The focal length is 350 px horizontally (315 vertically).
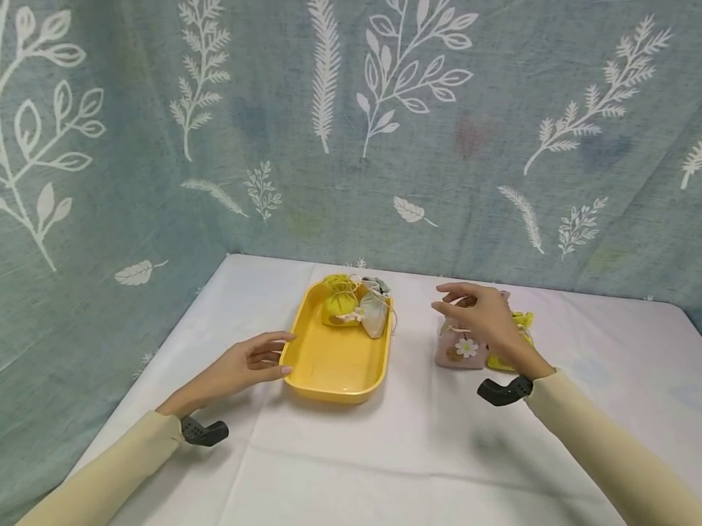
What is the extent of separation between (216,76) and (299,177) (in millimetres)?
222

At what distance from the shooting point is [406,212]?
2.315 feet

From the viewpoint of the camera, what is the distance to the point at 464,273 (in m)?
0.771

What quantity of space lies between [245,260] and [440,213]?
453mm

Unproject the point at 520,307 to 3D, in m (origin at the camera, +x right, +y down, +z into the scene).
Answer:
(0.358, 0.103, 0.731)

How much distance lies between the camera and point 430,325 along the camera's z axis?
688 millimetres

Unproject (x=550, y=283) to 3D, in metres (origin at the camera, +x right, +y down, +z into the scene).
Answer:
(0.432, 0.050, 0.745)

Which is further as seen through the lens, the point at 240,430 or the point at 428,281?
the point at 428,281

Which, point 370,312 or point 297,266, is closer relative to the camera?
point 370,312

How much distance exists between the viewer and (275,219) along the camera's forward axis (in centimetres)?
76.7

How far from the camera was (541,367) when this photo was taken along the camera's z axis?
0.417m

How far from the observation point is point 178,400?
46.7 centimetres

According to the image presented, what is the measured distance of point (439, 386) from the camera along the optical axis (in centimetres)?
59.2

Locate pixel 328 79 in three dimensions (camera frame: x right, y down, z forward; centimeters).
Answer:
(-3.6, -32.7, 56.8)

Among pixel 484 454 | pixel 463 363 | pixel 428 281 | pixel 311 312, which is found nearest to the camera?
pixel 484 454

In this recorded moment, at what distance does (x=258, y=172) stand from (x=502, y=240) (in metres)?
0.510

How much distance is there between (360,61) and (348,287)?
16.01 inches

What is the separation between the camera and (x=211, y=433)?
0.465m

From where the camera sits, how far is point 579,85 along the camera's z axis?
0.518m

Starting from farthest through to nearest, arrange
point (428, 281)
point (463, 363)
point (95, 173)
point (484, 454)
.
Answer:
1. point (428, 281)
2. point (463, 363)
3. point (484, 454)
4. point (95, 173)

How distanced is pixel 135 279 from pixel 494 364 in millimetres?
598

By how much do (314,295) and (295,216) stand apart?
20.6cm

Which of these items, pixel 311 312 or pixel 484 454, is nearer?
pixel 484 454
